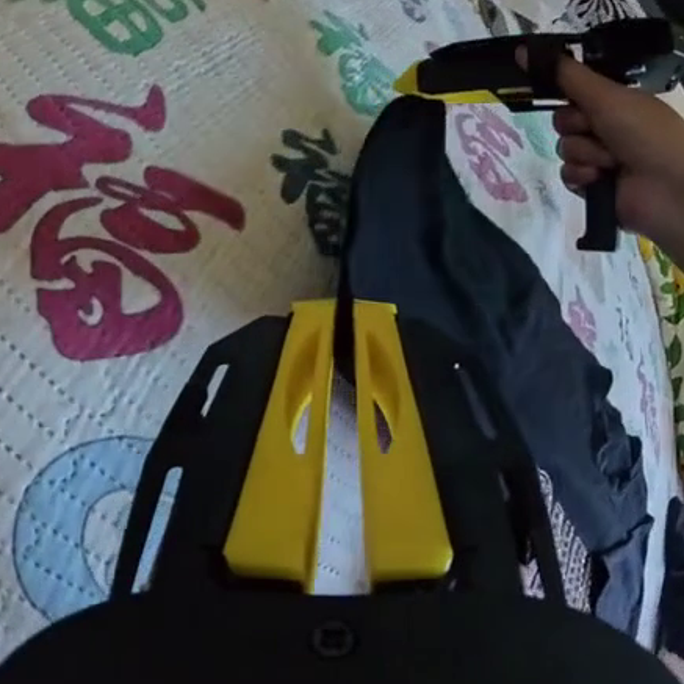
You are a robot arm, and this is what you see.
larger camera distance the spot at <235, 54> or the spot at <61, 600>: the spot at <235, 54>
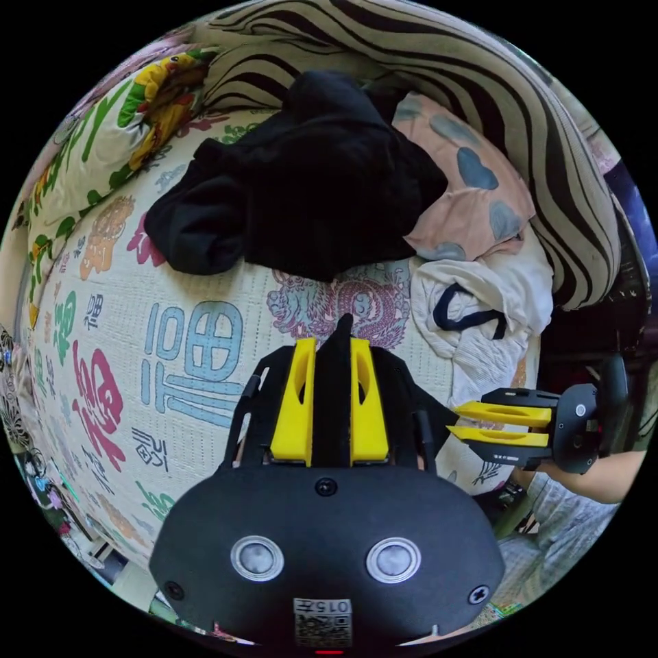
larger camera distance the spot at <247, 199> or the spot at <469, 360>: the spot at <469, 360>
